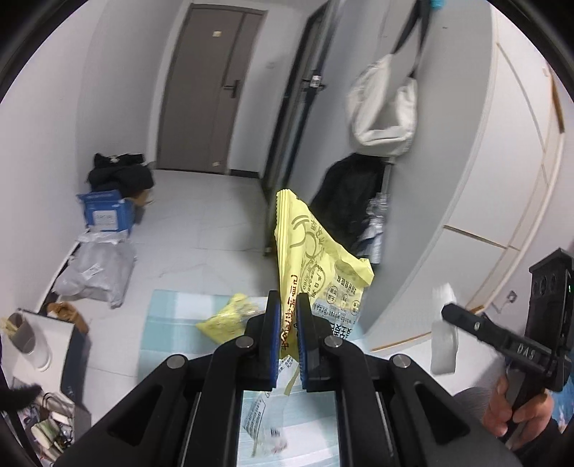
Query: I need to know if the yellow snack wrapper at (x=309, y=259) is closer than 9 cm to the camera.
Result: no
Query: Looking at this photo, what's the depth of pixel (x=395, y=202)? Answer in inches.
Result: 21.4 in
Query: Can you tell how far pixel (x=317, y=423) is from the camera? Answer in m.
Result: 0.262 m
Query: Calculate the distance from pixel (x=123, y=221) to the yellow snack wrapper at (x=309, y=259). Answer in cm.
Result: 128.5 cm
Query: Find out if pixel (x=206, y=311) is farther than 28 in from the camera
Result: no
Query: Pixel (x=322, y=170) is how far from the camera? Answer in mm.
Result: 958 mm
